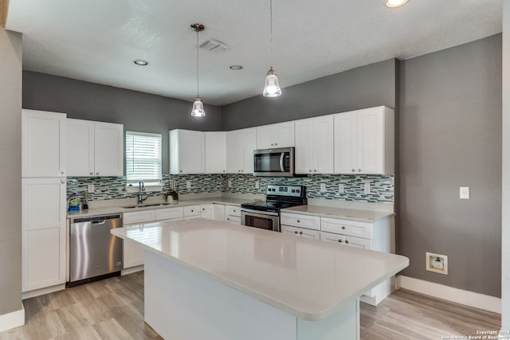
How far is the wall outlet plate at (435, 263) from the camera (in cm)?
314.5
